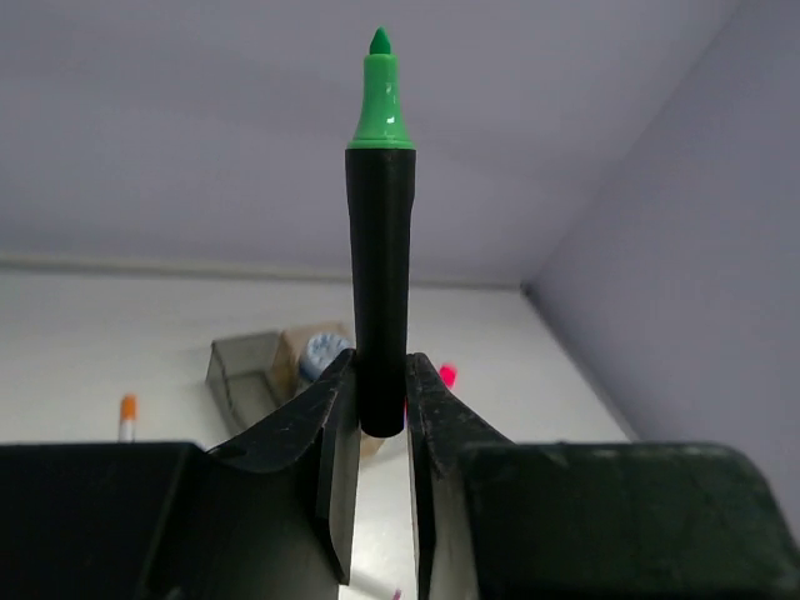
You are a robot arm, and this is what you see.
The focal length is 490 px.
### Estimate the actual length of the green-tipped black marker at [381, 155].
approximately 3.9 inches

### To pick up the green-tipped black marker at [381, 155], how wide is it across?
approximately 0.5 inches

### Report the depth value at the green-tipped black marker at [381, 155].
approximately 4.1 inches

